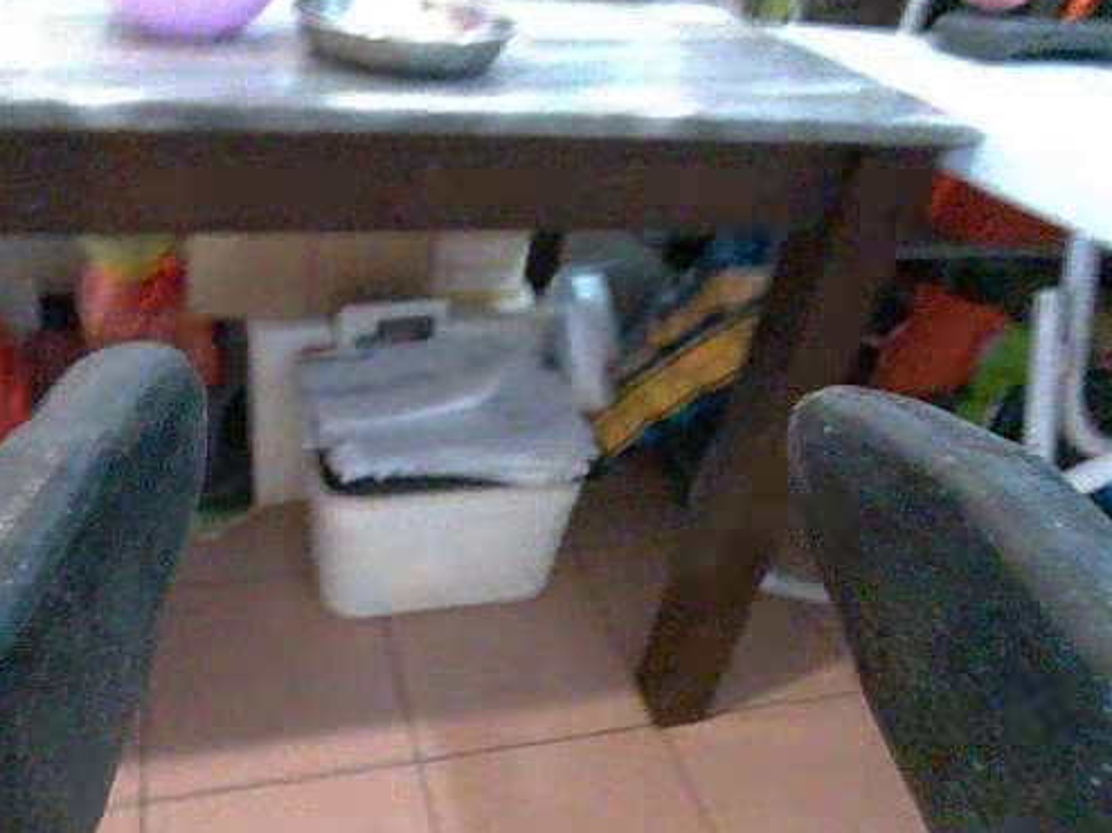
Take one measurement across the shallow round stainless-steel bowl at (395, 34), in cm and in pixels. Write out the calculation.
Physical size ≈ 13.0 cm
Opposite edges: (300, 27), (505, 43)
Size in pixels = √((505 − 300)² + (43 − 27)²) = 206 px
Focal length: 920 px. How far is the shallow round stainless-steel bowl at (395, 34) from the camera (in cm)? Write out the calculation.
Distance from the camera = focal length × physical size ÷ size in pixels = 920 × 13.0 ÷ 206 = 58.1 cm
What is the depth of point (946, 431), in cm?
8.4
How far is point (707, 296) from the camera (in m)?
1.087
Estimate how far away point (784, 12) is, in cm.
115.1
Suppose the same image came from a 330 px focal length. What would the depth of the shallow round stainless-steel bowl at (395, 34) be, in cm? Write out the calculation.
Distance from the camera = focal length × physical size ÷ size in pixels = 330 × 13.0 ÷ 206 = 20.8 cm
